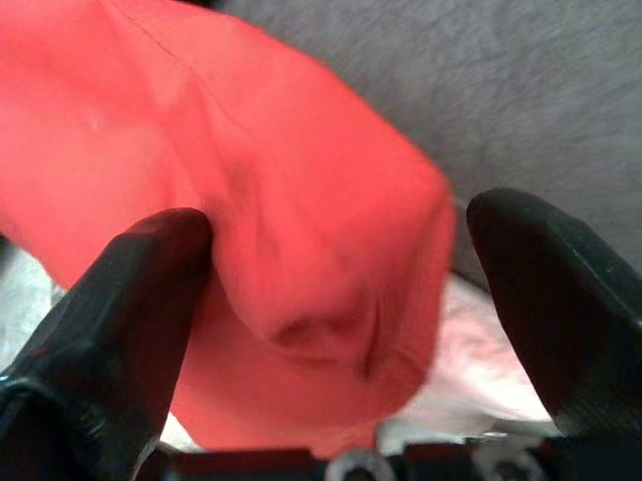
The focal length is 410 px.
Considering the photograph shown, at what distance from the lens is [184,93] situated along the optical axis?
0.103 metres

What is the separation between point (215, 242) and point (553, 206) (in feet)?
0.230

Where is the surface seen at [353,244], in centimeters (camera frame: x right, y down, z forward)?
(0.7, 0.2, 8.0)

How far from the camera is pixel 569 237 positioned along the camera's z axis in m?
0.069

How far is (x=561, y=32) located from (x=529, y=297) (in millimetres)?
90

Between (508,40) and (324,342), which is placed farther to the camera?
(508,40)

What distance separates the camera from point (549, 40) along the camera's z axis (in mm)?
122

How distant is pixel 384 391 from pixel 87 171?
97 mm

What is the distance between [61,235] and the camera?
0.386 feet

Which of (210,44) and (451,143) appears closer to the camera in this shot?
(210,44)

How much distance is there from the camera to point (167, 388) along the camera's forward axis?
0.076m

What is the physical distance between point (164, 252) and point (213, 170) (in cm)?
3.1

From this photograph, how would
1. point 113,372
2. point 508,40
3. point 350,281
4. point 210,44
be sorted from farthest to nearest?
point 508,40 → point 210,44 → point 350,281 → point 113,372

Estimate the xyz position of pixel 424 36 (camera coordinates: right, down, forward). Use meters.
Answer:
(0.037, -0.070, 0.143)

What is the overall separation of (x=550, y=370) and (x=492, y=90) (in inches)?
3.66

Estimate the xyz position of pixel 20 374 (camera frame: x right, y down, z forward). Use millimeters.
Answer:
(-39, 18, 53)

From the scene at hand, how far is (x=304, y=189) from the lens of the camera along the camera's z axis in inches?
3.40

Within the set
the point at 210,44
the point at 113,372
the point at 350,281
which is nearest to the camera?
the point at 113,372

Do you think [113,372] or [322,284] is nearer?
[113,372]

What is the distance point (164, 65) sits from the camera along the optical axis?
10.6cm

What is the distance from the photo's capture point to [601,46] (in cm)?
11.5

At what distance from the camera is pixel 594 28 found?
0.116 m

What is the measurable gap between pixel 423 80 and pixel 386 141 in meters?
0.066
